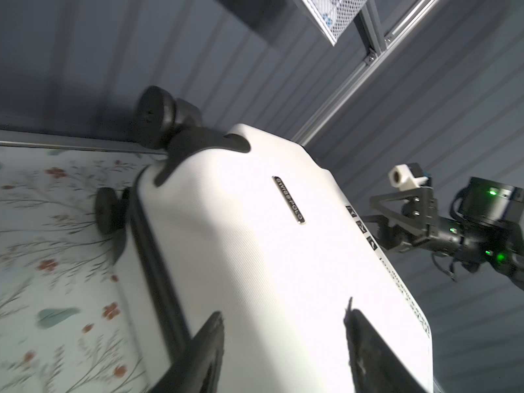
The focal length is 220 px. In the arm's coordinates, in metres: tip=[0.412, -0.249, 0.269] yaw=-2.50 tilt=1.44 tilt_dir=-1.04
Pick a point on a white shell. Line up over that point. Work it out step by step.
White shell: at (259, 255)
Where the gripper would land: (230, 358)
Error right in the picture ≈ 0.010 m
Error up in the picture ≈ 0.066 m
Picture right, in the arm's axes = (cos(yaw), sin(yaw)) = (cos(-2.50), sin(-2.50)) = (-0.801, -0.598)
Picture up, in the arm's axes = (-sin(yaw), cos(yaw)) = (0.598, -0.801)
Move = error right · picture right + error up · picture up = 0.010 · (-0.801, -0.598) + 0.066 · (0.598, -0.801) = (0.031, -0.059) m
New position = tip + move = (0.412, -0.249) + (0.031, -0.059) = (0.443, -0.308) m
Distance to move = √(0.031² + (-0.059)²) = 0.067 m
Lined up before the move (within 0.02 m)? 0.067 ≥ 0.02, so no
